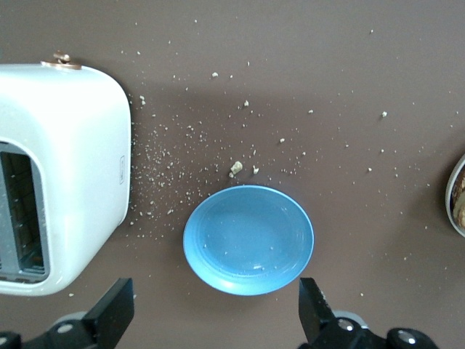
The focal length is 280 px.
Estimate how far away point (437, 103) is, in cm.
36.9
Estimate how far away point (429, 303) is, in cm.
50.2
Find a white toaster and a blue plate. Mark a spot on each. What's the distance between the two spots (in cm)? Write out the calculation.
White toaster: pixel (65, 116), depth ≈ 23.7 cm
Blue plate: pixel (249, 234), depth ≈ 44.2 cm
Offset in the image plane ≈ 21.8 cm
Depth offset = 44.2 − 23.7 = 20.5 cm
Straight-line distance = √(offset in the image plane² + depth offset²) = √(21.8² + 20.5²) = 29.9 cm
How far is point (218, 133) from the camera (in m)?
0.386
